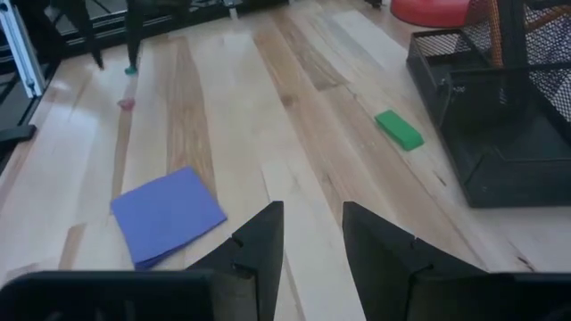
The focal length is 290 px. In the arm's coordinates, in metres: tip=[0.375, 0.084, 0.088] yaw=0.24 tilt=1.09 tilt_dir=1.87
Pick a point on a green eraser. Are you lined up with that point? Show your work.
Green eraser: at (401, 132)
Spot straight below the gripper: (323, 297)
Gap right in the image ≈ 0.084 m
Gap up in the image ≈ 0.139 m
Image right, in the arm's axes = (cos(yaw), sin(yaw)) = (cos(0.24), sin(0.24)) = (0.971, 0.238)
Image up, in the arm's axes = (-sin(yaw), cos(yaw)) = (-0.238, 0.971)
Move = gap right × image right + gap up × image up = 0.084 × (0.971, 0.238) + 0.139 × (-0.238, 0.971) = (0.048, 0.155) m
Goal = tip + move = (0.375, 0.084) + (0.048, 0.155) = (0.423, 0.239) m
Distance to move = √(0.048² + 0.155²) = 0.162 m
Lined up (within 0.02 m)? 0.162 ≥ 0.02, so no
